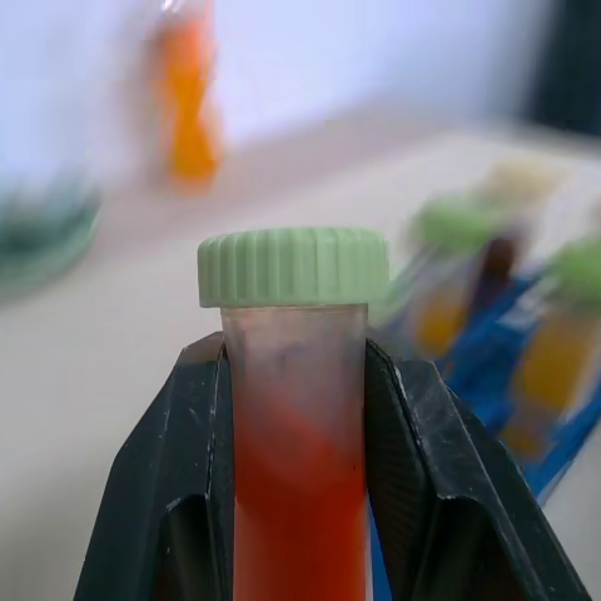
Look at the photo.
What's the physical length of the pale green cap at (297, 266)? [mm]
32 mm
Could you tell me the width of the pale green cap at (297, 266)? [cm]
1.2 cm
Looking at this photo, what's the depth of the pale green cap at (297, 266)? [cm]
7.5 cm
